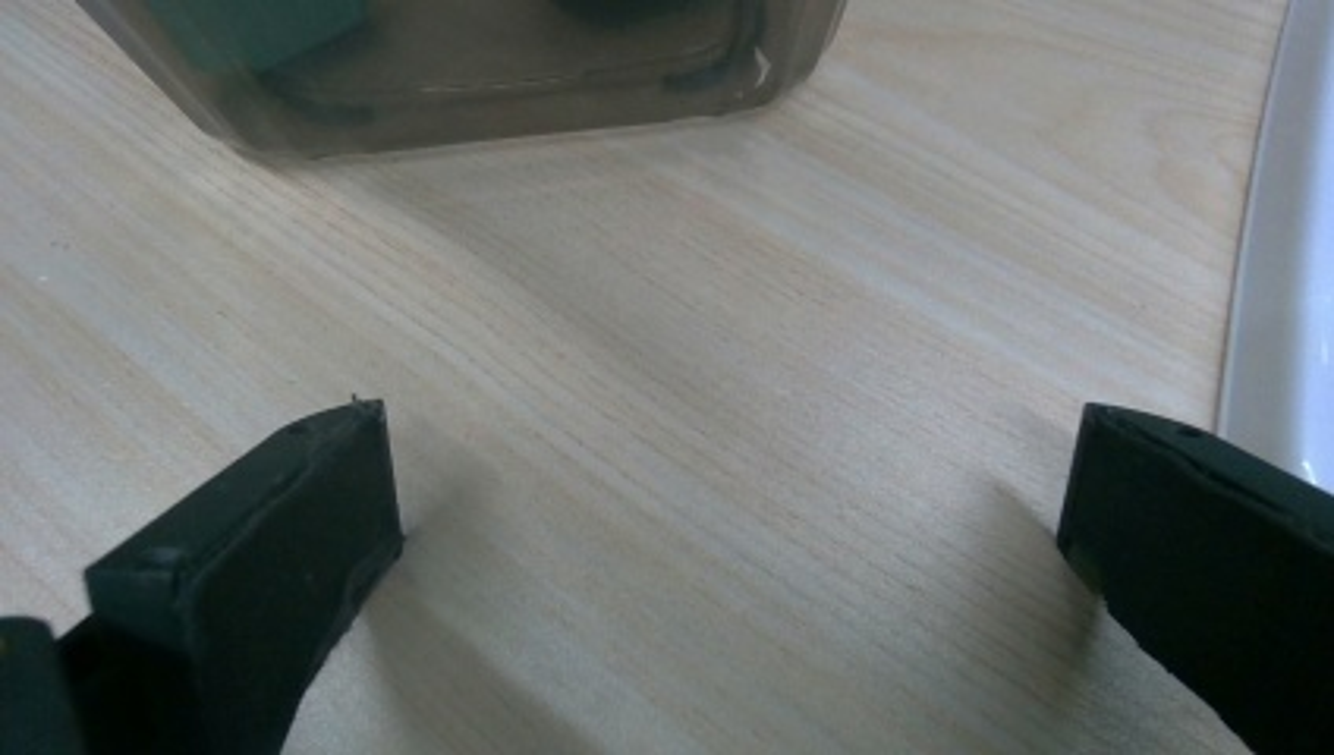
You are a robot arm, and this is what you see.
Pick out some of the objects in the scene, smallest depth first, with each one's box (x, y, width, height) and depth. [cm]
1. white plastic tray: [1218, 0, 116, 491]; 10.7 cm
2. gray translucent plastic container: [79, 0, 764, 157]; 12.6 cm

